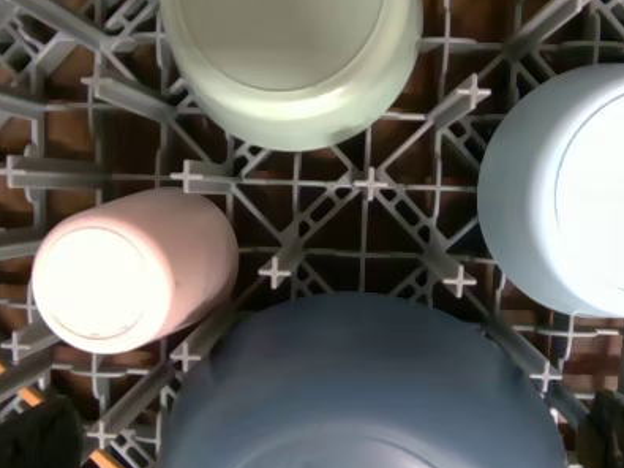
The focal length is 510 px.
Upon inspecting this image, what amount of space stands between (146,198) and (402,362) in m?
0.137

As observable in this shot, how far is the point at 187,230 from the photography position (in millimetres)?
230

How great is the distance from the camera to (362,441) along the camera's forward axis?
19.3cm

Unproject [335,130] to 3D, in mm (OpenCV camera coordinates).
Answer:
(11, -45, 227)

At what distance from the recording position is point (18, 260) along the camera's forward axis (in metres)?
0.313

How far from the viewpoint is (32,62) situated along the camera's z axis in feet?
0.959

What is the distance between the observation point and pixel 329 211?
288 millimetres

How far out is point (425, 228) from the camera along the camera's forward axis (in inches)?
11.17

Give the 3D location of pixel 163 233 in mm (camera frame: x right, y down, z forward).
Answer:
(-60, 0, 210)

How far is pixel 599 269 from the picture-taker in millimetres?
197

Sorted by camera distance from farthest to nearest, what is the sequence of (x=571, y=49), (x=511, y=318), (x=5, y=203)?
(x=5, y=203) > (x=511, y=318) > (x=571, y=49)

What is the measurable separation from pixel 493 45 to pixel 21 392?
1.082ft

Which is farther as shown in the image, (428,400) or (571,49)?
(571,49)

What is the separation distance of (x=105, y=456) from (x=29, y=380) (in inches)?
2.54

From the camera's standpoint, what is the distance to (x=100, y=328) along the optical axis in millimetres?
199

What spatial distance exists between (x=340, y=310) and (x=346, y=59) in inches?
4.15

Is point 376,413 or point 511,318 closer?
point 376,413

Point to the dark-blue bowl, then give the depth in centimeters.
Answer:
(359, 427), 19.4 centimeters
